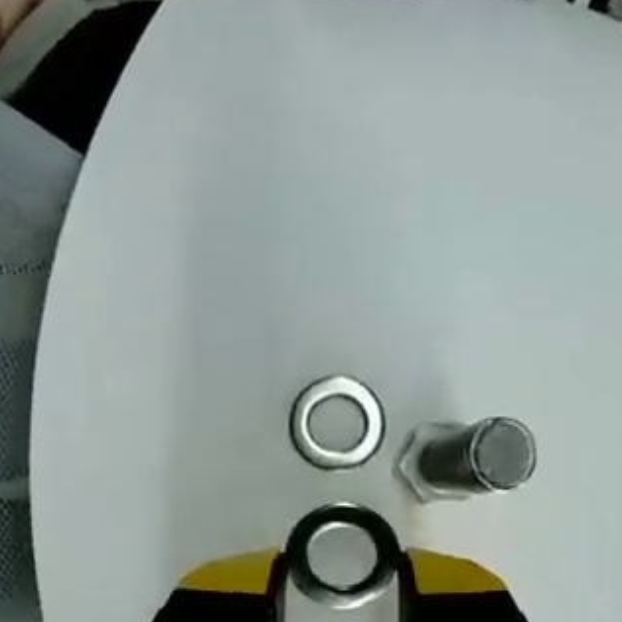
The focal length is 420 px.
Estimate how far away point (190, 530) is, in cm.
15.1
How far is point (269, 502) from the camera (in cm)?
15.4
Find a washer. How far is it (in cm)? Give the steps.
Pixel: (338, 388)
Edge pixels: (291, 422), (384, 422)
Apparent span = 384 − 291 = 93 px
Actual span ≈ 3.6 cm
Depth = focal length × actual span ÷ apparent span = 420 × 3.6 ÷ 93 = 16.3 cm
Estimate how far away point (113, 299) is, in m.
0.18
